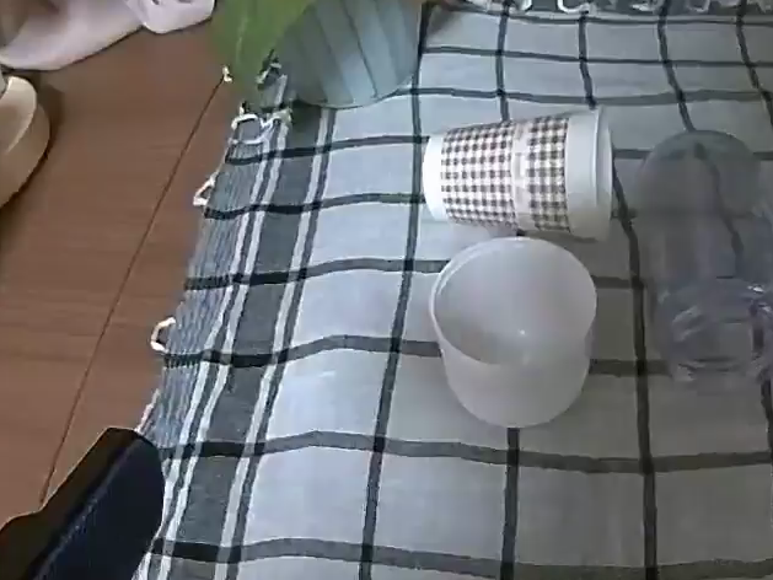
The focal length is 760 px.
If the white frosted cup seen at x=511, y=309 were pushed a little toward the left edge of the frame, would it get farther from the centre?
no
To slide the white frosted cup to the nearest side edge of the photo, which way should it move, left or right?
right
